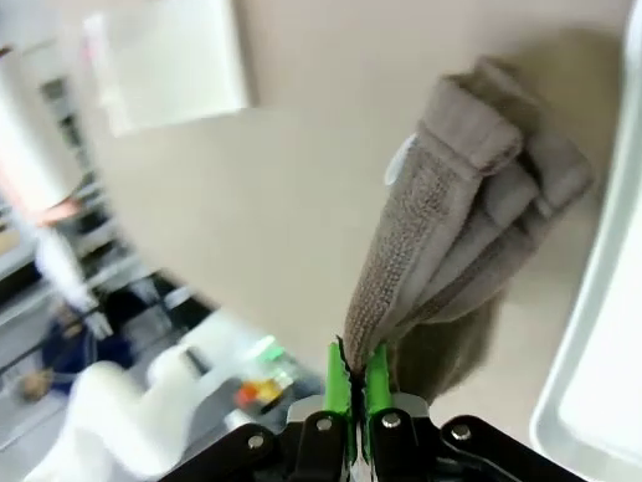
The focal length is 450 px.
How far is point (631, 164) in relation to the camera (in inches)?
6.99

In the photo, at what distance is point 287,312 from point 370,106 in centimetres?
29.2

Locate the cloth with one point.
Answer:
[465,215]

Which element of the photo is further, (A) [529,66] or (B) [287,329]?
(B) [287,329]

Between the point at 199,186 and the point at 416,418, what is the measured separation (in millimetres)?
448

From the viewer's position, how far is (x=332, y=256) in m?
0.407

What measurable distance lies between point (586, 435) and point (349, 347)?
11.05 inches

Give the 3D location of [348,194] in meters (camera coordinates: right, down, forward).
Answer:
(0.021, -0.036, 0.351)

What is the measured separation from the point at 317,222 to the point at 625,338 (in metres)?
0.263

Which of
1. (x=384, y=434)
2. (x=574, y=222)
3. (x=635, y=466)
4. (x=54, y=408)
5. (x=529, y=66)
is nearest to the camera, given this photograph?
(x=384, y=434)

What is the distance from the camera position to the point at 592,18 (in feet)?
0.562

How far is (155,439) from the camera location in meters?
0.625

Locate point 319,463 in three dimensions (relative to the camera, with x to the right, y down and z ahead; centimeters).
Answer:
(-0.1, 4.7, 8.8)

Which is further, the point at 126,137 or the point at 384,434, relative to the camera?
the point at 126,137

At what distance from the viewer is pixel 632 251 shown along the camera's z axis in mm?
210

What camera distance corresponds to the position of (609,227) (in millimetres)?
194

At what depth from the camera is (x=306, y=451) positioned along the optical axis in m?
0.092

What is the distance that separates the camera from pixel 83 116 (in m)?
0.674
